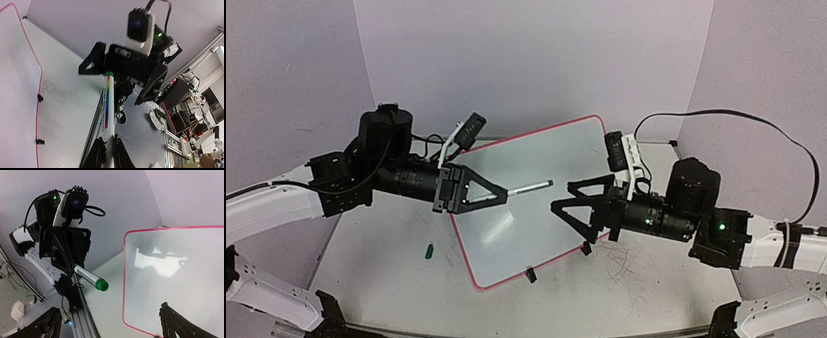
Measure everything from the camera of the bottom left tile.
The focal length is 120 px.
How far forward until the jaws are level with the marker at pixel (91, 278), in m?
0.027 m

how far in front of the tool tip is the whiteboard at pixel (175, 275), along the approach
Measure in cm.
13.5 cm

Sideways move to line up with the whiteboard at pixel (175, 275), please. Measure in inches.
Right 5.8 in

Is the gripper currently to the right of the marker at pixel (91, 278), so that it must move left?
Yes

